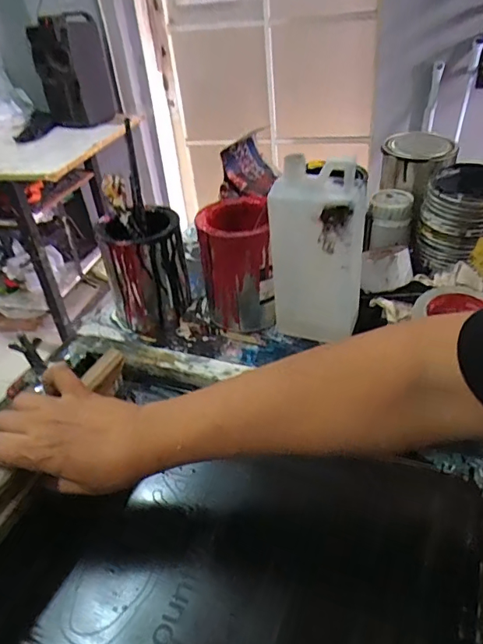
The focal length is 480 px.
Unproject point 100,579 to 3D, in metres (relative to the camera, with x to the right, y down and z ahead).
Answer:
(-0.116, 0.212, 0.396)

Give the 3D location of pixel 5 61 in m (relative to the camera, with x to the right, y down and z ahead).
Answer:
(-0.956, -1.058, 1.948)

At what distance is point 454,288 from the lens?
0.572 metres

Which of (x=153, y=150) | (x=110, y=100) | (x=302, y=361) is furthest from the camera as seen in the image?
(x=153, y=150)

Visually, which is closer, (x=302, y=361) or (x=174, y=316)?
(x=302, y=361)

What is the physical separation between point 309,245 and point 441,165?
29.4cm

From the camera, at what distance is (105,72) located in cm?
183.9

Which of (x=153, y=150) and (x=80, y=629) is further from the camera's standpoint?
(x=153, y=150)

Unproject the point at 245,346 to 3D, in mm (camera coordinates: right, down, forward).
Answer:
(5, 32, 632)

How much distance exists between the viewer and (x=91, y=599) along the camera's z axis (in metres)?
0.383

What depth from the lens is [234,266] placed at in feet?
1.918

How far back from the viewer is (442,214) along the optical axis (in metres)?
0.637

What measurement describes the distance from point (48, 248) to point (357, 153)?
55.63 inches

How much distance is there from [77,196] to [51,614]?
2163 mm

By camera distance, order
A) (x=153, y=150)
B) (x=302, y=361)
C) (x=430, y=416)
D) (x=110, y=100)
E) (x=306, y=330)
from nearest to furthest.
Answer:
(x=430, y=416)
(x=302, y=361)
(x=306, y=330)
(x=110, y=100)
(x=153, y=150)

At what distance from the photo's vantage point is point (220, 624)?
364 millimetres

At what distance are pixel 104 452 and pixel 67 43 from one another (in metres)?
1.764

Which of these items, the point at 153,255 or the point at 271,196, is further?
the point at 153,255

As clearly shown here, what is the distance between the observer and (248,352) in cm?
62.5

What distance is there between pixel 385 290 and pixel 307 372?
0.330 metres

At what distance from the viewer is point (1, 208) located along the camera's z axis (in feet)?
5.201

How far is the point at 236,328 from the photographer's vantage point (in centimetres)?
63.4

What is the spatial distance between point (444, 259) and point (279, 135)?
5.491 ft
